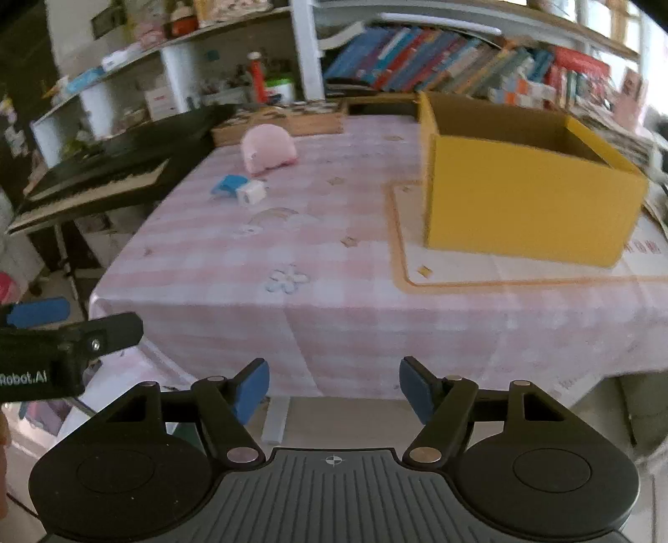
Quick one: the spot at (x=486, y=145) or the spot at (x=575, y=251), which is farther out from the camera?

The spot at (x=575, y=251) is further away.

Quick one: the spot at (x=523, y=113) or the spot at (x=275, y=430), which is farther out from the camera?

The spot at (x=275, y=430) is further away.

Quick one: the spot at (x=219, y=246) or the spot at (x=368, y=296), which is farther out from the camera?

The spot at (x=219, y=246) is further away.

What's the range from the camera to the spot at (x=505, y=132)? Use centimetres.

It's roughly 36.0 cm from the lens.

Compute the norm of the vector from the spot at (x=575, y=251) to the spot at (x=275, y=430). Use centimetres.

Best guess: 88.9 cm.

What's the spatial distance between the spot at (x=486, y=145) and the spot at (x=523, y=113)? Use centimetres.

Around 23.4 cm.

